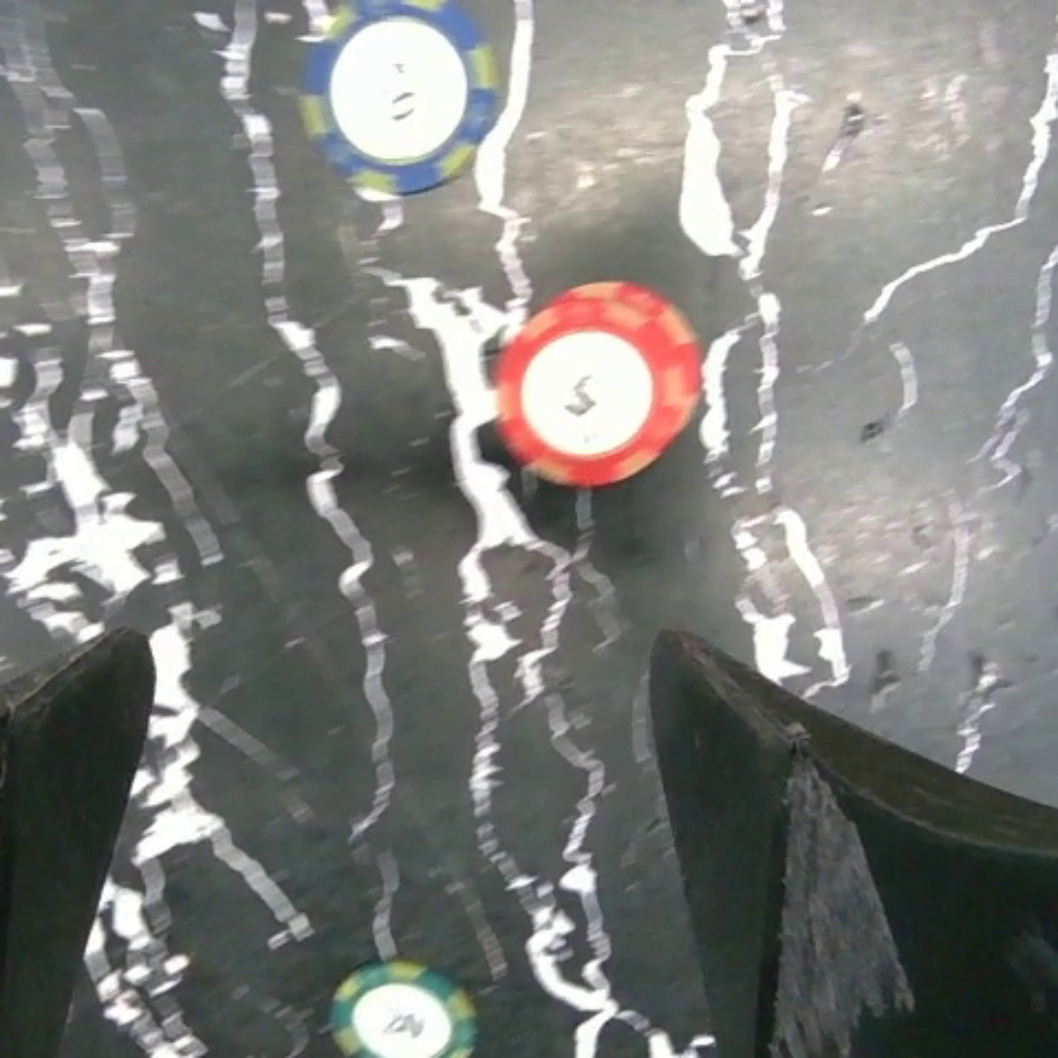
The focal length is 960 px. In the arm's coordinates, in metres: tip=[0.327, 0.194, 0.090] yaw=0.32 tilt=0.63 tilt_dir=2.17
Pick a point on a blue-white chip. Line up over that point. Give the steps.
Blue-white chip: at (400, 100)
Where the gripper would land: (472, 526)
Offset right in the image ≈ -0.014 m
Offset up in the image ≈ 0.091 m
Image right, in the arm's axes = (cos(yaw), sin(yaw)) = (cos(0.32), sin(0.32)) = (0.949, 0.315)
Image up, in the arm's axes = (-sin(yaw), cos(yaw)) = (-0.315, 0.949)
Move = offset right * image right + offset up * image up = -0.014 * (0.949, 0.315) + 0.091 * (-0.315, 0.949) = (-0.042, 0.082) m
Goal = tip + move = (0.327, 0.194) + (-0.042, 0.082) = (0.285, 0.276) m
Length of the move = sqrt((-0.042)^2 + 0.082^2) = 0.092 m
Lined up before the move (within 0.02 m)? 0.092 >= 0.02, so no
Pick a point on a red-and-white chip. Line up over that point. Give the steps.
Red-and-white chip: at (602, 362)
Where the gripper would land: (472, 526)
Offset right in the image ≈ 0.028 m
Offset up in the image ≈ 0.038 m
Image right, in the arm's axes = (cos(yaw), sin(yaw)) = (cos(0.32), sin(0.32)) = (0.949, 0.315)
Image up, in the arm's axes = (-sin(yaw), cos(yaw)) = (-0.315, 0.949)
Move = offset right * image right + offset up * image up = 0.028 * (0.949, 0.315) + 0.038 * (-0.315, 0.949) = (0.015, 0.045) m
Goal = tip + move = (0.327, 0.194) + (0.015, 0.045) = (0.342, 0.239) m
Length of the move = sqrt(0.015^2 + 0.045^2) = 0.047 m
Lined up before the move (within 0.02 m)? 0.047 >= 0.02, so no
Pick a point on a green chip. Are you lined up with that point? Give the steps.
Green chip: at (400, 1003)
Where the gripper would land: (472, 526)
Offset right in the image ≈ -0.020 m
Offset up in the image ≈ -0.139 m
Image right, in the arm's axes = (cos(yaw), sin(yaw)) = (cos(0.32), sin(0.32)) = (0.949, 0.315)
Image up, in the arm's axes = (-sin(yaw), cos(yaw)) = (-0.315, 0.949)
Move = offset right * image right + offset up * image up = -0.020 * (0.949, 0.315) + (-0.139) * (-0.315, 0.949) = (0.025, -0.138) m
Goal = tip + move = (0.327, 0.194) + (0.025, -0.138) = (0.352, 0.056) m
Length of the move = sqrt(0.025^2 + (-0.138)^2) = 0.140 m
Lined up (within 0.02 m)? 0.140 >= 0.02, so no
